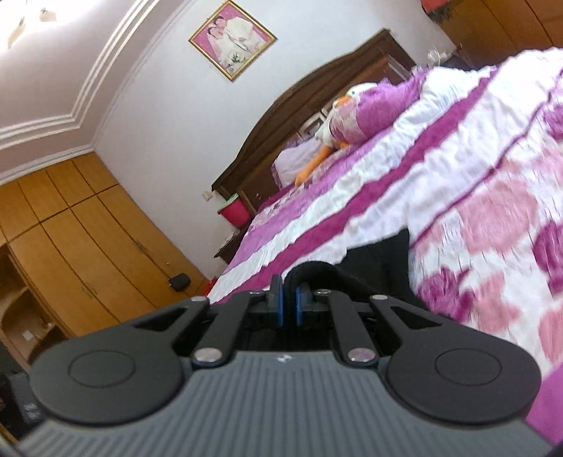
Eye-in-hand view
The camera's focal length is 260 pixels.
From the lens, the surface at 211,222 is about 2.65m away.
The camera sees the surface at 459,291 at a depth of 0.22m.
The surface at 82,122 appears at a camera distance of 2.05m.
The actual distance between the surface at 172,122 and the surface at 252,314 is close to 2.66m.
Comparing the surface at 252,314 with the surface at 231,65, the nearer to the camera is the surface at 252,314.
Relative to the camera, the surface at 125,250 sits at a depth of 2.23m.
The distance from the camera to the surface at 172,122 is 2.30m.
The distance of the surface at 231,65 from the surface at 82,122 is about 1.74m.
